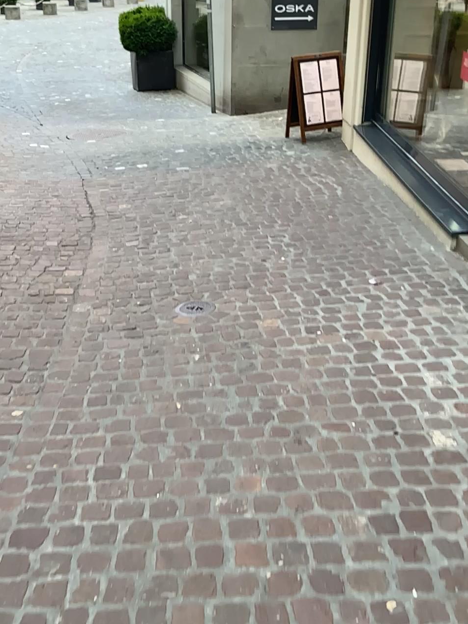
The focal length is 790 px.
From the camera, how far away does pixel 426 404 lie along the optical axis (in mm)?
2984

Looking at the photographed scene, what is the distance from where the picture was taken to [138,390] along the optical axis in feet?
10.4

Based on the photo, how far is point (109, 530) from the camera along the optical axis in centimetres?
232

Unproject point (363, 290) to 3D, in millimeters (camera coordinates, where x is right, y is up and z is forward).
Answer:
(679, 113, 4126)

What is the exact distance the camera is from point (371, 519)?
235 centimetres

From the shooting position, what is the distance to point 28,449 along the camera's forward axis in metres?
2.74

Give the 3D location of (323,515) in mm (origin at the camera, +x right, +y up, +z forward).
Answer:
(266, -606, 2371)

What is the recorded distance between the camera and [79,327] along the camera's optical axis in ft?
12.3

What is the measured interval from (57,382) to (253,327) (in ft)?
3.21

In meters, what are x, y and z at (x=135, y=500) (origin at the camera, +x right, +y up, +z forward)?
(-0.31, -0.59, 2.46)

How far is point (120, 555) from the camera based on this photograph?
221 centimetres

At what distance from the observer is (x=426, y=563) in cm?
217

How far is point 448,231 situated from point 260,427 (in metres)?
2.51

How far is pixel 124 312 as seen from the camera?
12.9 feet

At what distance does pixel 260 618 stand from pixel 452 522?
68 centimetres
